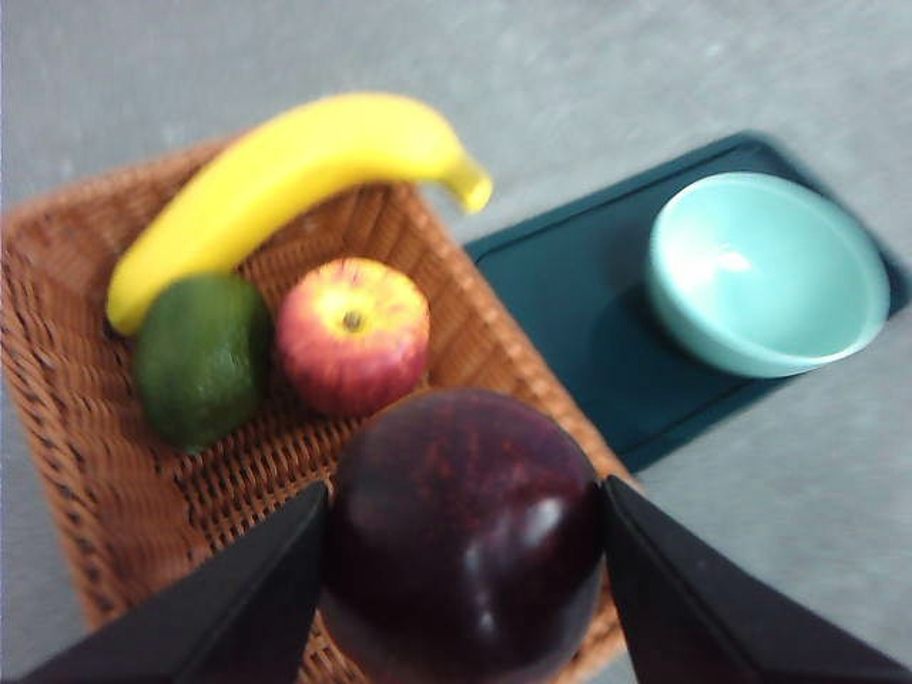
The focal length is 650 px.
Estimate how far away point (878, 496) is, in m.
0.349
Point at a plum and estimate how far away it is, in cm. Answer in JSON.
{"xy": [463, 535], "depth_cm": 10.2}
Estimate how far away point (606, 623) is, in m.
0.239
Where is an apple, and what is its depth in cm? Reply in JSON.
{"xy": [354, 335], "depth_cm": 27.4}
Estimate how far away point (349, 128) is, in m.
0.302
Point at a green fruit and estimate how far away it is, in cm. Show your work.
Position in the image: (203, 356)
Edge pixels: (192, 453), (209, 276)
Size in pixels = √((209 - 192)² + (453 - 276)²) = 178 px
Real size ≈ 7.8 cm
Depth = focal length × real size / size in pixels = 650 × 7.8 / 178 = 28.5 cm
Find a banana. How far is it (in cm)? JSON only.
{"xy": [271, 184], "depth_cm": 30.7}
